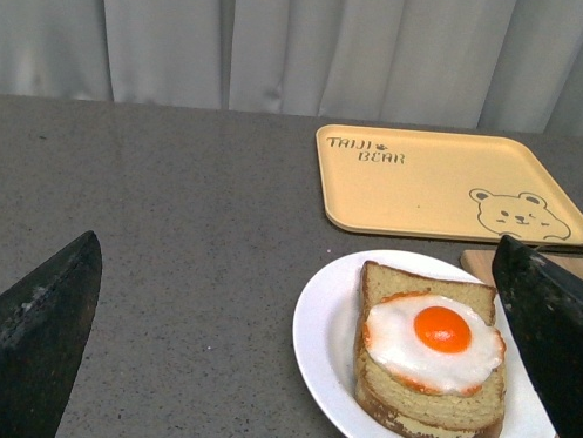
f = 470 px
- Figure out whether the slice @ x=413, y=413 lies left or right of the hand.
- right
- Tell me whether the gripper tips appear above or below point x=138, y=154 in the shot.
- below
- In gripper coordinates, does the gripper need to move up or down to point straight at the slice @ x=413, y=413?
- down
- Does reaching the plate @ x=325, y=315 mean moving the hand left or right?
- right
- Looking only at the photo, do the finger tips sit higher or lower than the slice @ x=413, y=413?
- higher
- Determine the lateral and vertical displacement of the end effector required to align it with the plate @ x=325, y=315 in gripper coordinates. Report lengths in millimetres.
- right: 53 mm, down: 241 mm
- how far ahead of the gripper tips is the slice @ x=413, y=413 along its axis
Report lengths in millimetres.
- 102 mm
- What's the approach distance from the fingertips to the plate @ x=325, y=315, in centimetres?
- 19.8 cm
